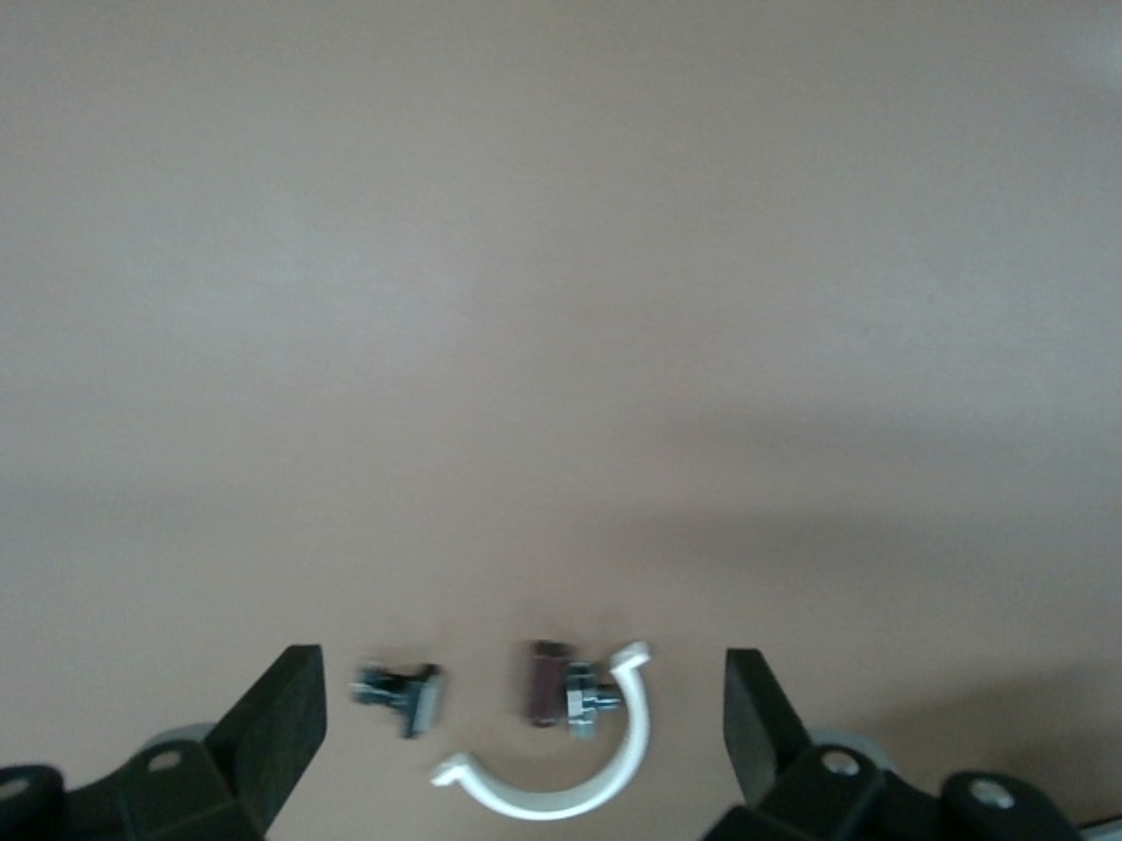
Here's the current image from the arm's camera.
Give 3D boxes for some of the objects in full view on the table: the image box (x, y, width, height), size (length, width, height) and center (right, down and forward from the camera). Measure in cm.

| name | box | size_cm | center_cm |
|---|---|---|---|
| metal bolt | [351, 664, 93, 75] | [6.9, 4.8, 3.0] | [-13.2, 22.4, 54.2] |
| metal bolt | [566, 662, 58, 77] | [6.1, 4.2, 2.0] | [2.6, 22.5, 54.7] |
| white curved plastic handle | [431, 641, 219, 181] | [20.3, 10.1, 2.3] | [0.6, 26.7, 55.0] |

